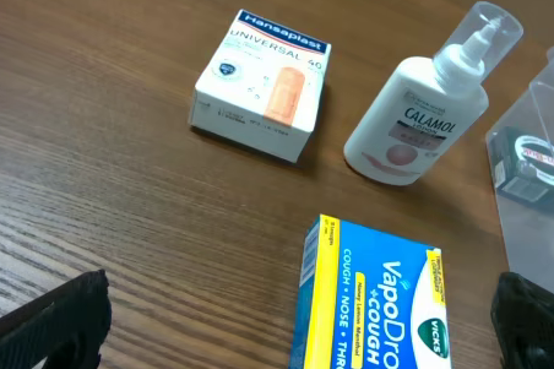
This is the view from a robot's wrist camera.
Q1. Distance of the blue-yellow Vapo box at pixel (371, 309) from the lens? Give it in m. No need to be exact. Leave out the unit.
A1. 0.20

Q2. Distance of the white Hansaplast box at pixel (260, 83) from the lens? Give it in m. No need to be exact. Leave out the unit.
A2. 0.27

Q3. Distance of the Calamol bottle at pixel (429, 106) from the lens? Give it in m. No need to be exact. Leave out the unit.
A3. 0.24

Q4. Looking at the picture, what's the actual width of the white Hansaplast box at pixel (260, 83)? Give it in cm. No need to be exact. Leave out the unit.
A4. 8

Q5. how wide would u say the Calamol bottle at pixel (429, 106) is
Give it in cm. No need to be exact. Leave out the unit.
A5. 6

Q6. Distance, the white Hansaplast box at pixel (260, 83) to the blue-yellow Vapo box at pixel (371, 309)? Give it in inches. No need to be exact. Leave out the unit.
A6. 6

